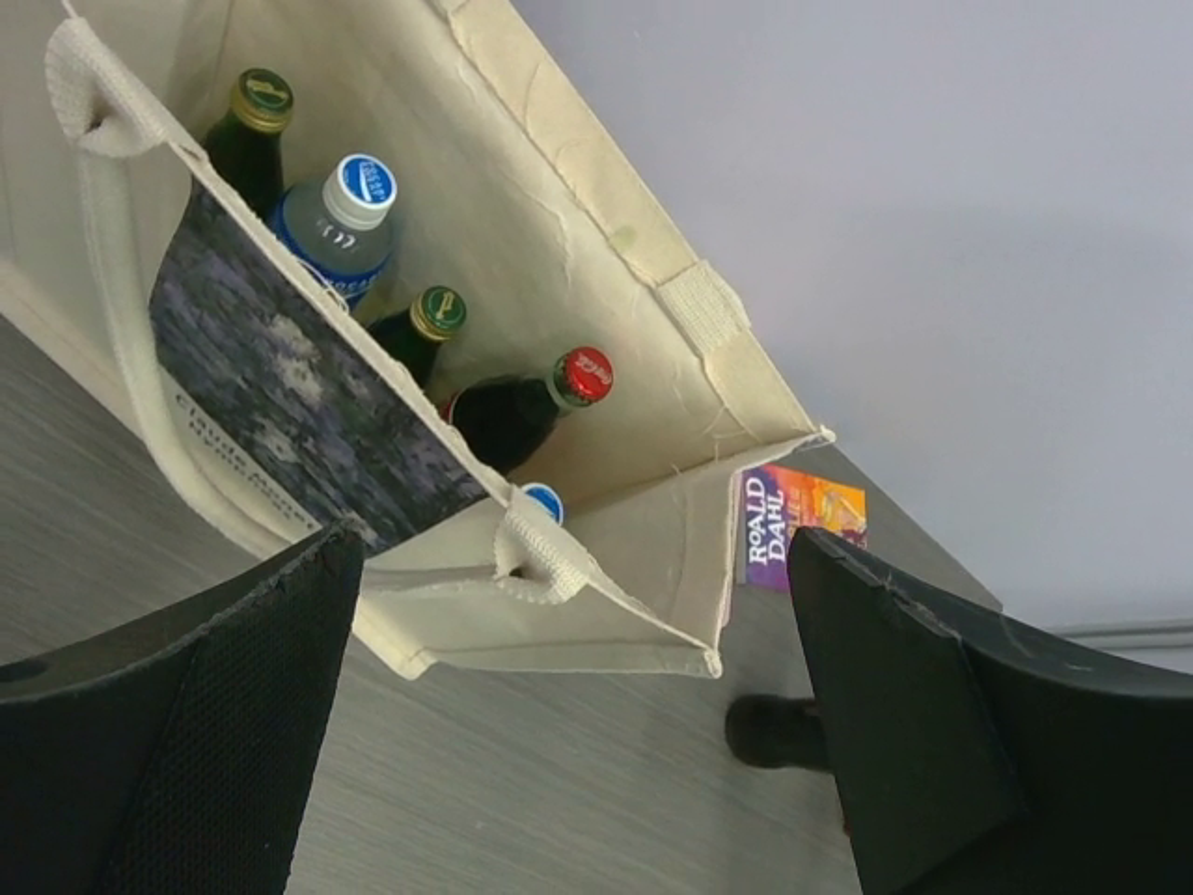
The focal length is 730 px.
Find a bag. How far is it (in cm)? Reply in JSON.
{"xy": [142, 275], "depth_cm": 29.0}
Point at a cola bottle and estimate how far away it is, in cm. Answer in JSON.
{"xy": [507, 414], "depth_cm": 39.4}
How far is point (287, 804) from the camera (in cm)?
11.1
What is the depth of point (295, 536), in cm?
44.7
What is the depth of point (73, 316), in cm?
41.4
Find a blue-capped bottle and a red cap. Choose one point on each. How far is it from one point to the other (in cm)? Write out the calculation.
Blue-capped bottle: pixel (332, 222), depth ≈ 36.0 cm
Red cap: pixel (586, 371), depth ≈ 35.2 cm
Gap across the image ≈ 14.6 cm
Depth gap = 36.0 - 35.2 = 0.8 cm
Total distance = sqrt(gap across the image^2 + depth gap^2) = sqrt(14.6^2 + 0.8^2) = 14.6 cm
